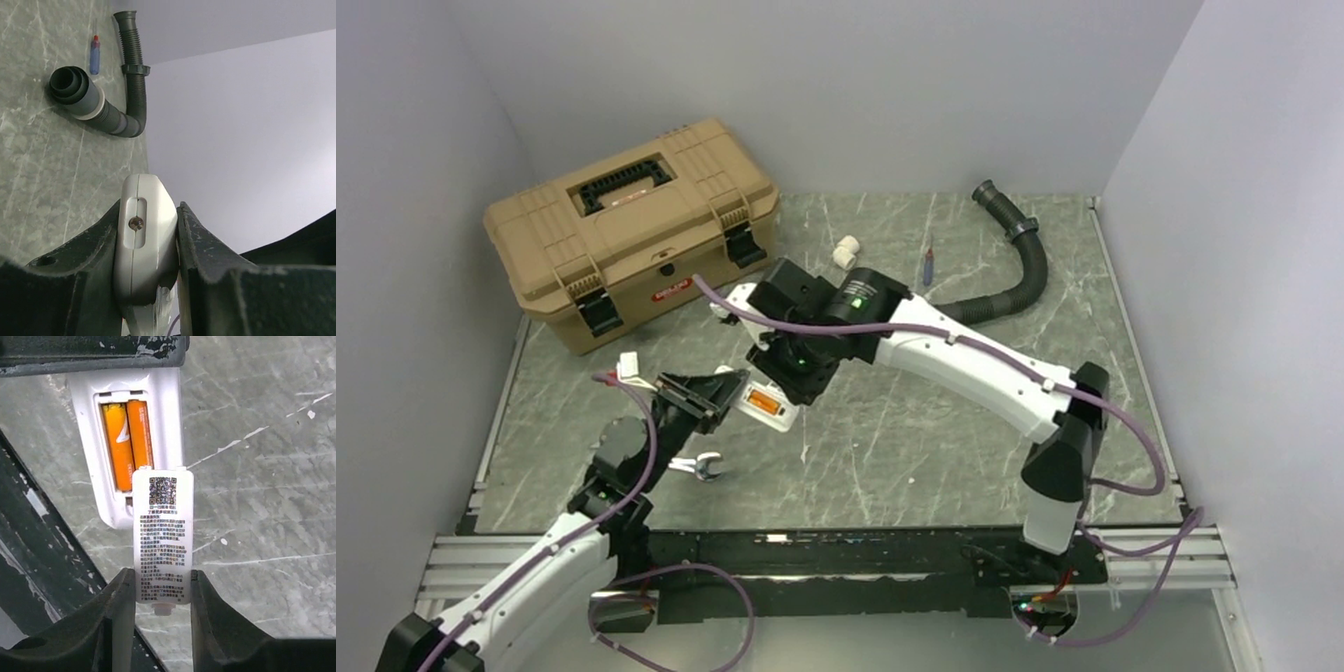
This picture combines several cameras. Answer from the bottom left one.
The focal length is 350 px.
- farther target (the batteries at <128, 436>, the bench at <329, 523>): the bench
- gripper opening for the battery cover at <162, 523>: 1 inch
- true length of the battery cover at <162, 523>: 2 inches
